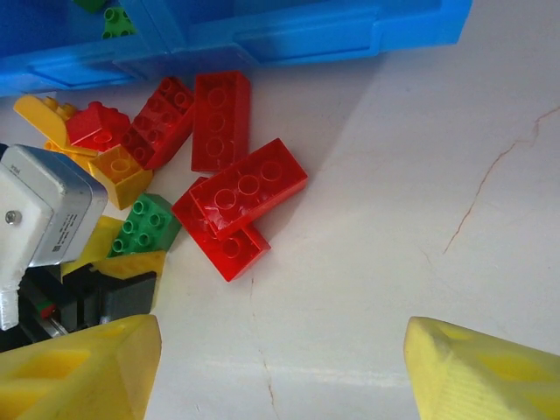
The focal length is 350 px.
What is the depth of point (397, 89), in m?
0.208
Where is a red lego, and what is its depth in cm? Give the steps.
Pixel: (222, 94)
Edges: (194, 119), (248, 122)
Size in pixels = √((248 − 194)² + (122 − 119)²) = 54 px
Real size ≈ 3.5 cm
Distance from the camera = focal length × real size ÷ size in pixels = 350 × 3.5 ÷ 54 = 22.7 cm
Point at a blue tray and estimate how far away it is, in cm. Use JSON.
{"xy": [80, 60], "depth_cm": 21.6}
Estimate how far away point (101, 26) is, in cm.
27.3
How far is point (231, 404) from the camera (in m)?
0.238
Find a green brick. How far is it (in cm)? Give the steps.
Pixel: (150, 229)
Edges: (125, 221), (171, 245)
Size in pixels = √((171 − 125)² + (245 − 221)²) = 52 px
Real size ≈ 3.6 cm
Distance from the camera = focal length × real size ÷ size in pixels = 350 × 3.6 ÷ 52 = 24.2 cm
